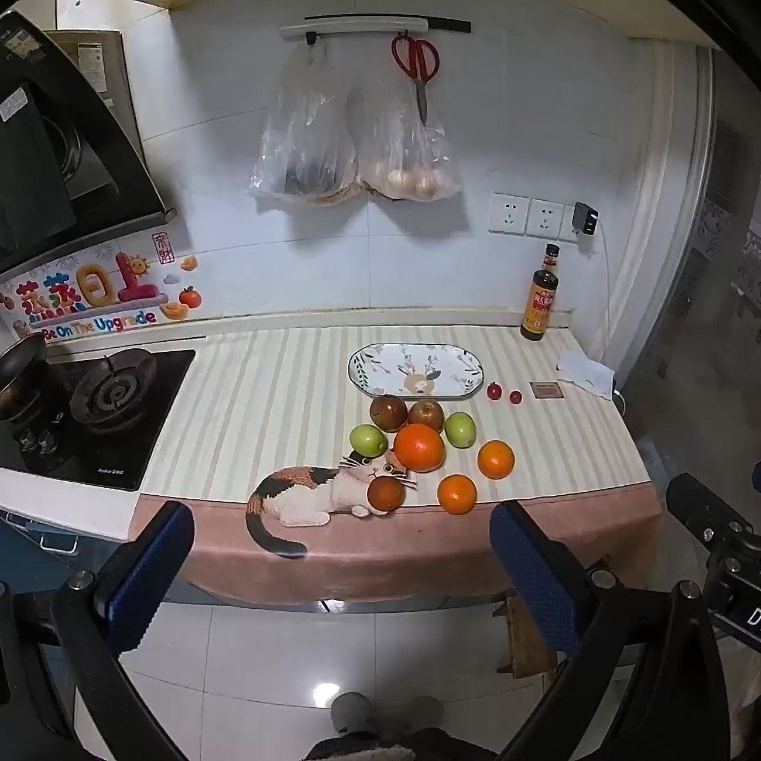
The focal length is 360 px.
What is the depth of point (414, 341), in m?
0.806
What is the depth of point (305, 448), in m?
0.623
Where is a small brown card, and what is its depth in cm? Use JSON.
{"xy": [547, 390], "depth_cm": 67.6}
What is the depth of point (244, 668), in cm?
92.1
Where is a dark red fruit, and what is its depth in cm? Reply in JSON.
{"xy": [386, 493], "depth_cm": 50.7}
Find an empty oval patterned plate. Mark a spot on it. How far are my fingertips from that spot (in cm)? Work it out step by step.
Where the fingertips would meet: at (340, 491), depth ≈ 13.1 cm
Empty oval patterned plate: at (416, 369), depth ≈ 73.1 cm
Forward = object depth - fingertip depth = 73.1 - 13.1 = 60.0 cm
Right of the fingertips ≈ 15.6 cm
Down from the fingertips ≈ -9.3 cm
Total distance = sqrt(forward^2 + right^2 + down^2) = sqrt(60.0^2 + 15.6^2 + (-9.3)^2) = 62.7 cm
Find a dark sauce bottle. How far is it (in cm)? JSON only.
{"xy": [541, 302], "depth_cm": 71.1}
